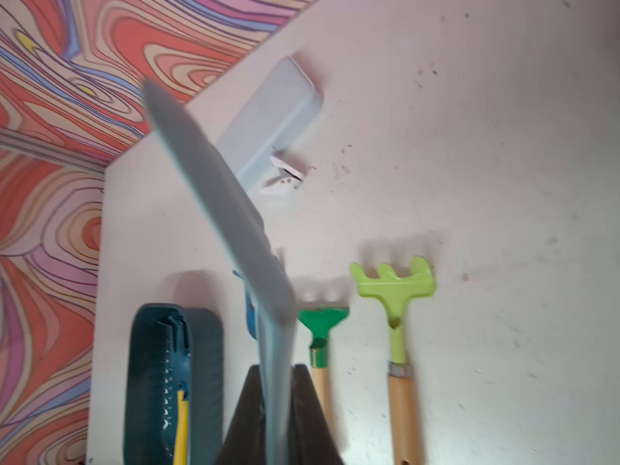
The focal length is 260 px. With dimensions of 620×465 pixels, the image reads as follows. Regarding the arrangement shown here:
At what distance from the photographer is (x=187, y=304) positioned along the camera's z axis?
439mm

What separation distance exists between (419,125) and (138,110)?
0.597 metres

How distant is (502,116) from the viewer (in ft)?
0.843

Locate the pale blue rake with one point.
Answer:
[222,202]

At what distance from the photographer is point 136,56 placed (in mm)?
450

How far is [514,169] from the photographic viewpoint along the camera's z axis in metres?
0.247

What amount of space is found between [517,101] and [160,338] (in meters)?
0.567

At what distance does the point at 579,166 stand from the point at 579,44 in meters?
0.098

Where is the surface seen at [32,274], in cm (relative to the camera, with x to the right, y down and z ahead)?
(-66.8, 9.4, 55.7)

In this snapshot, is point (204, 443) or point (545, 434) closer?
point (545, 434)

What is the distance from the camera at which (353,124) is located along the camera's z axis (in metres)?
0.330

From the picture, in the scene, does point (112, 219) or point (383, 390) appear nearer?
point (383, 390)

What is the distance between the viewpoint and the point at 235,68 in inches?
18.44

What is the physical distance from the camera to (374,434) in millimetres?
267

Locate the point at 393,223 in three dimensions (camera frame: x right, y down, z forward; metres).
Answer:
(0.087, -0.009, 0.290)

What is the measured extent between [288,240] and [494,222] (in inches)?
8.64

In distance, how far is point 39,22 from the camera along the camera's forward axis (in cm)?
37.6

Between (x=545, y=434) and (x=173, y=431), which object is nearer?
(x=545, y=434)
